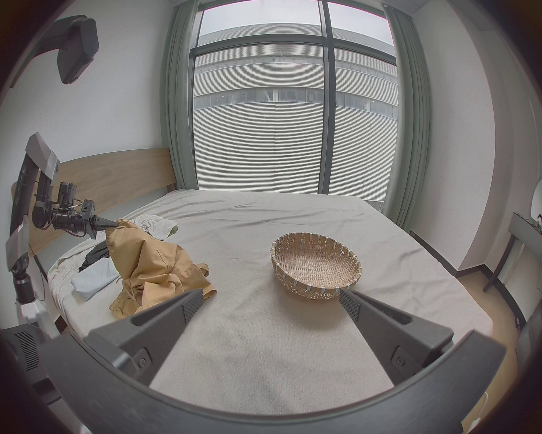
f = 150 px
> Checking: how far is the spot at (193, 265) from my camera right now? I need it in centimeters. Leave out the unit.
38.3
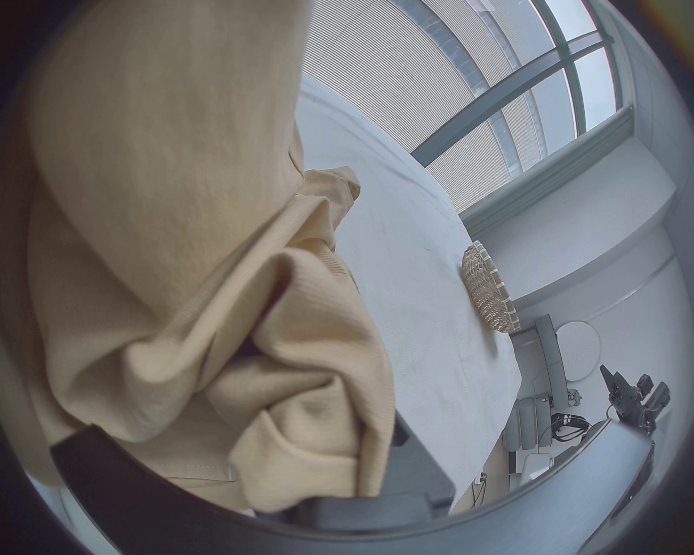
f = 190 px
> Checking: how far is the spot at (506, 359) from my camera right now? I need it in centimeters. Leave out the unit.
50.8
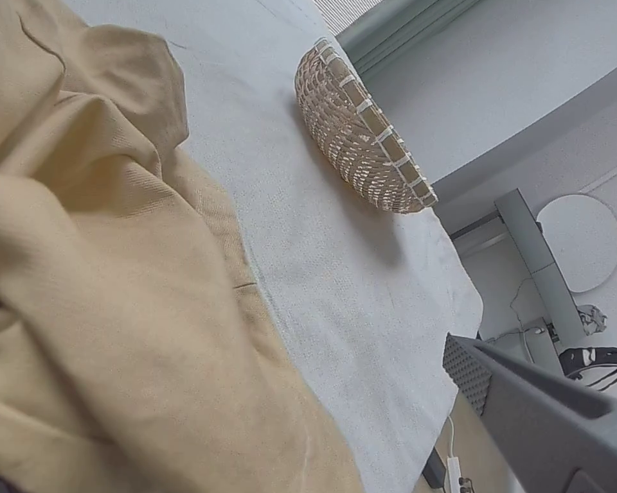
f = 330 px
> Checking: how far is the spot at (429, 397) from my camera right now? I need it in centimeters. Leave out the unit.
38.4
